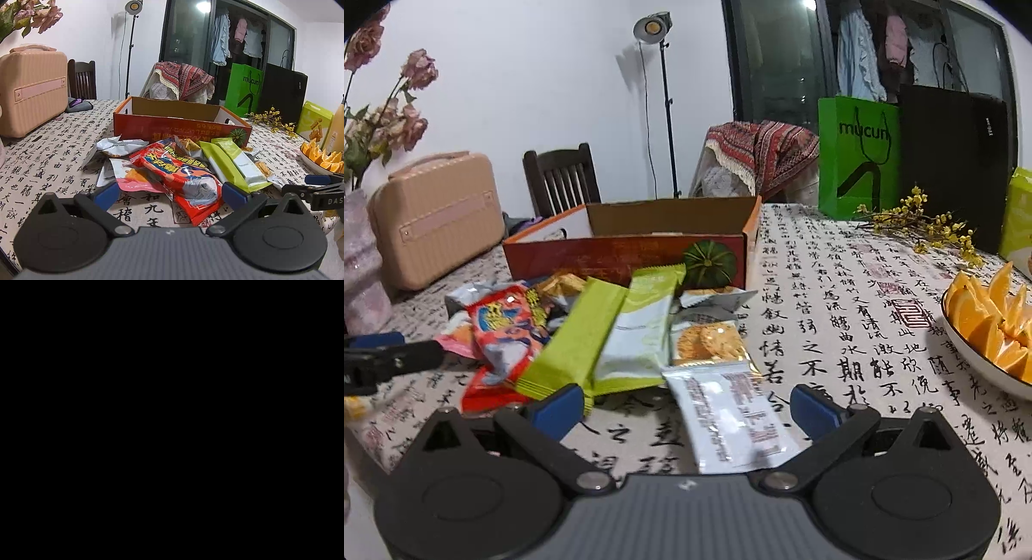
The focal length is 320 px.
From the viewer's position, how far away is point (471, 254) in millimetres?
574

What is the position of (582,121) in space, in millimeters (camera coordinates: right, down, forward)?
(-483, -855, 1209)

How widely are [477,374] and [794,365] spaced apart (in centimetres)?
25.9

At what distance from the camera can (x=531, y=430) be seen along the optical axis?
72 mm

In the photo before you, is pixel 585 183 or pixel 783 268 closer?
pixel 783 268

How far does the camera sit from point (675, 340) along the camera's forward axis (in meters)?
0.236

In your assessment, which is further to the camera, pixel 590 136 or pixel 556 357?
pixel 590 136

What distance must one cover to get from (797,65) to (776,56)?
14.8cm

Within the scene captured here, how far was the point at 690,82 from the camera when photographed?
155.7cm

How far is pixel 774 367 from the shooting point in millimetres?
234

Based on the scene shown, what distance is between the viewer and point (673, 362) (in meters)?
0.218

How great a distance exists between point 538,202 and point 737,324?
0.966 metres

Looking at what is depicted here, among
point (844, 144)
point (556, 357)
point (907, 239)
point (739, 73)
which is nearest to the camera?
point (556, 357)

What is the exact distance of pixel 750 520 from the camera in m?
0.045

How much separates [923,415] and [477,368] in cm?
32.9

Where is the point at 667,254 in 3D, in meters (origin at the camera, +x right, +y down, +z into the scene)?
(-0.021, -0.057, 0.322)

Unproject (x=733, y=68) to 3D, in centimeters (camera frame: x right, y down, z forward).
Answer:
(28.3, -152.9, 159.1)

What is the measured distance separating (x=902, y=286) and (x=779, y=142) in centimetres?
96.3

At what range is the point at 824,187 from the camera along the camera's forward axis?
62.5 cm

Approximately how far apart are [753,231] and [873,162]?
16.79 inches

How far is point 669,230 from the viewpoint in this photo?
54.7cm

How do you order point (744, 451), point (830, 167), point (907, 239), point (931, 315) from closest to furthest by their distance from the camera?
point (744, 451)
point (931, 315)
point (907, 239)
point (830, 167)

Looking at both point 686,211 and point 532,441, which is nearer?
point 532,441
